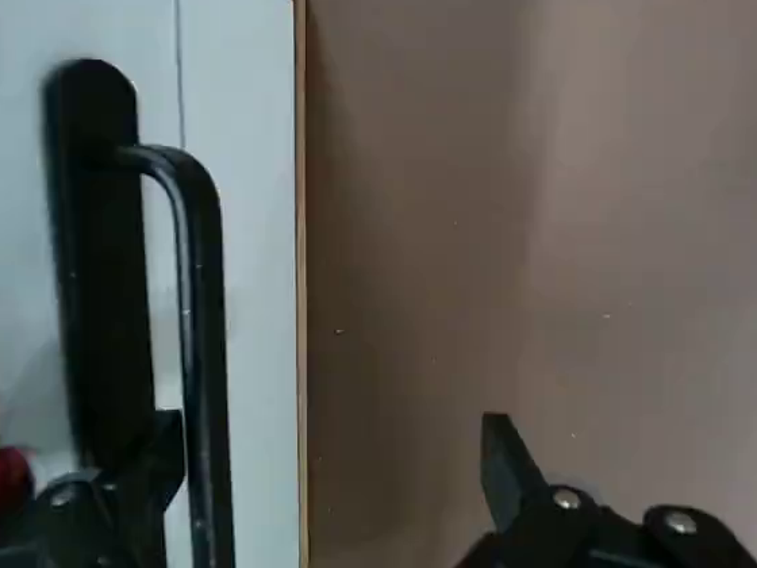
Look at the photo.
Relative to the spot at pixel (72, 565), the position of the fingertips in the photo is higher.
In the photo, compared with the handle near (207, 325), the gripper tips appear lower.
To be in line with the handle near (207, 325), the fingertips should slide 0.027 m to the left.
